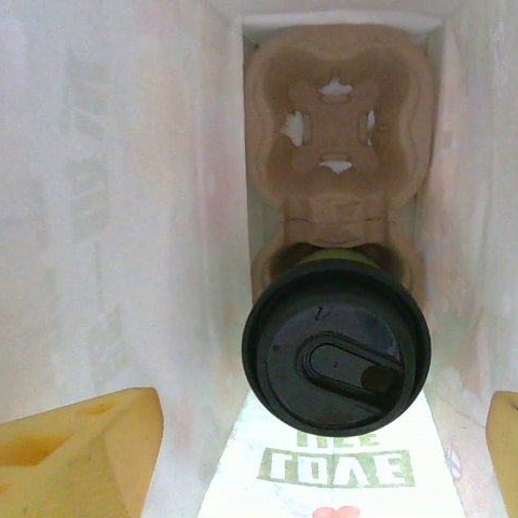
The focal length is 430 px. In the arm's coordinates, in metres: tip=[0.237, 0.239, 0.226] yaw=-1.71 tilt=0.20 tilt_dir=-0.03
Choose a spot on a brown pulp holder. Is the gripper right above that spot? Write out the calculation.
Brown pulp holder: pixel (328, 209)
Spot straight below the gripper: (330, 277)
Gap right in the picture: about -0.002 m
Gap up in the picture: about 0.018 m
Picture right, in the arm's axes = (cos(yaw), sin(yaw)) = (cos(-1.71), sin(-1.71)) = (-0.139, -0.990)
Picture up, in the arm's axes = (-sin(yaw), cos(yaw)) = (0.990, -0.139)
Move = gap right * picture right + gap up * picture up = -0.002 * (-0.139, -0.990) + 0.018 * (0.990, -0.139) = (0.018, -0.001) m
Goal = tip + move = (0.237, 0.239) + (0.018, -0.001) = (0.255, 0.238) m
Distance to move = sqrt(0.018^2 + (-0.001)^2) = 0.018 m
Lined up (within 0.02 m)? 0.018 < 0.02, so yes
